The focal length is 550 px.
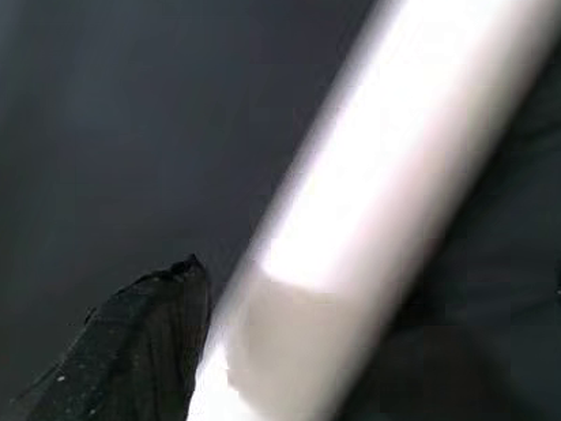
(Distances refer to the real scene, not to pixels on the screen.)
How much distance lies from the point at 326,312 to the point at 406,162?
0.03m

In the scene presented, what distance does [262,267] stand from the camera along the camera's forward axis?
0.361 feet

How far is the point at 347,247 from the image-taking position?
0.10 metres

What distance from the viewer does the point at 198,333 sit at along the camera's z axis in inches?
3.81

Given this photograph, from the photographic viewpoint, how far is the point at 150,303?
8.3 centimetres

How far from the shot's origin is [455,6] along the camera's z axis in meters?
0.09

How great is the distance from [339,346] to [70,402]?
0.179 feet

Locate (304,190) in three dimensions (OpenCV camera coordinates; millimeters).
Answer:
(5, -4, 108)

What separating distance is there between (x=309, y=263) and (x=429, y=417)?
0.145ft

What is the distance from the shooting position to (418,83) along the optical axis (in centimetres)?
9.6

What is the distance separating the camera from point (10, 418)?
0.07 m

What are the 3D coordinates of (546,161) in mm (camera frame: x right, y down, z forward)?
(51, -9, 101)

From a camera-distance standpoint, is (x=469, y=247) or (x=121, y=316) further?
(x=469, y=247)

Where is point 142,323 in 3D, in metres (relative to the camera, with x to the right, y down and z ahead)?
(-0.019, 0.015, 0.078)

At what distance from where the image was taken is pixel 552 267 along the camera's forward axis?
0.10 meters

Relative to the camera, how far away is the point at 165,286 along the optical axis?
8.9cm

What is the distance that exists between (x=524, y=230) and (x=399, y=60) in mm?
41

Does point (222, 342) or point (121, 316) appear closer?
point (121, 316)
